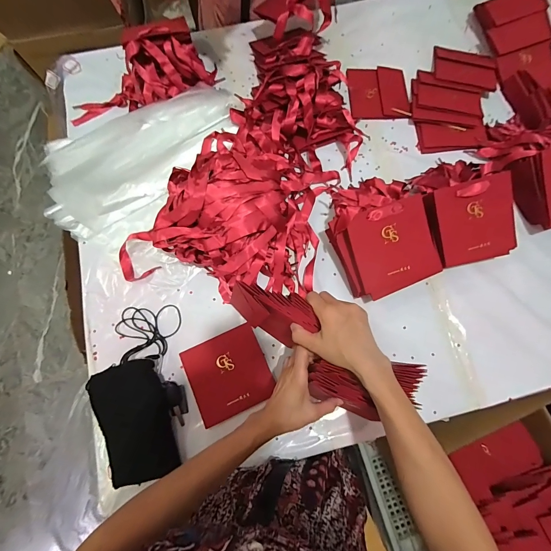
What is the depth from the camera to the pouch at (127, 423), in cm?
49.2
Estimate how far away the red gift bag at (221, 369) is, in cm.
53.3
